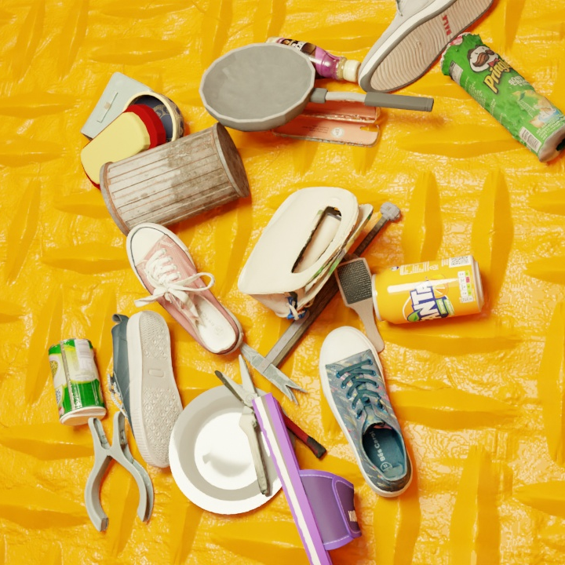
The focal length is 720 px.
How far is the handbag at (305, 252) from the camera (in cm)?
99.0
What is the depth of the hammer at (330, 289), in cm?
105.0
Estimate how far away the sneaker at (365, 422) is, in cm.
94.4
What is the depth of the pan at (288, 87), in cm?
108.3
